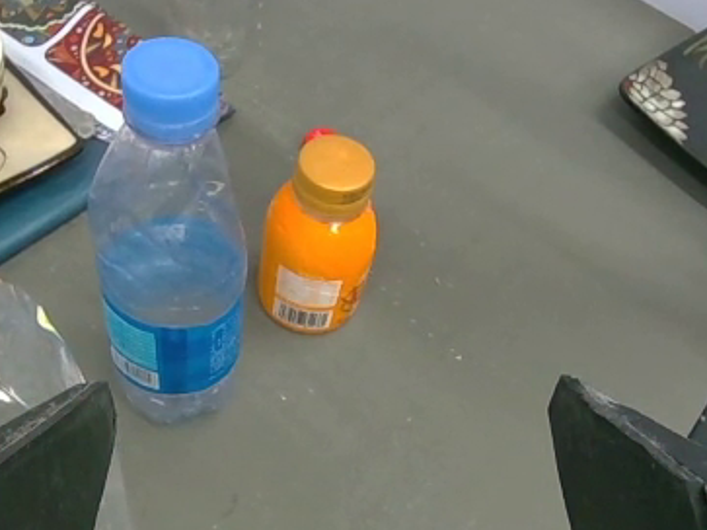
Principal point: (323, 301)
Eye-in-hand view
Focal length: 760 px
1. the fingertips are the origin. camera axes are x right, y down, z forward. where is the bottle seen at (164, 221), in mm?
(-59, -49, 131)
